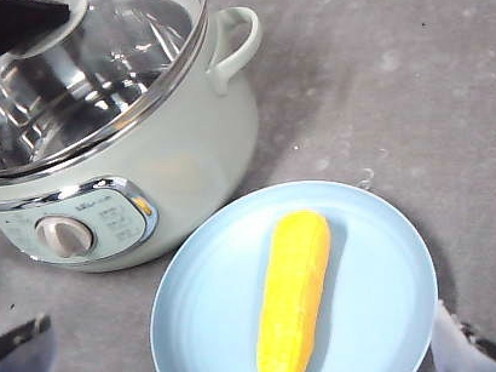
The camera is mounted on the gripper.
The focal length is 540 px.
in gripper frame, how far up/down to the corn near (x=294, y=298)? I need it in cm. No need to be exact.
down by 10
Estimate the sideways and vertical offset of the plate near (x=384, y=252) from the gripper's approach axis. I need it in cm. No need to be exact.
right by 10, then down by 9
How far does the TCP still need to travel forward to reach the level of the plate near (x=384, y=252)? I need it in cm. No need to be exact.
24
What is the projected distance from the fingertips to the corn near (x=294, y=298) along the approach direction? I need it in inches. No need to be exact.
8
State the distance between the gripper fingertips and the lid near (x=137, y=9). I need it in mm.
433
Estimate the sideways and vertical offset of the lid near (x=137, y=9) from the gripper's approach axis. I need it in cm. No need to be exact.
left by 10, then up by 7
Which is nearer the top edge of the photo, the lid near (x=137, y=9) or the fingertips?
the lid near (x=137, y=9)
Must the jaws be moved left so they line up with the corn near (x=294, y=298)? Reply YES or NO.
NO
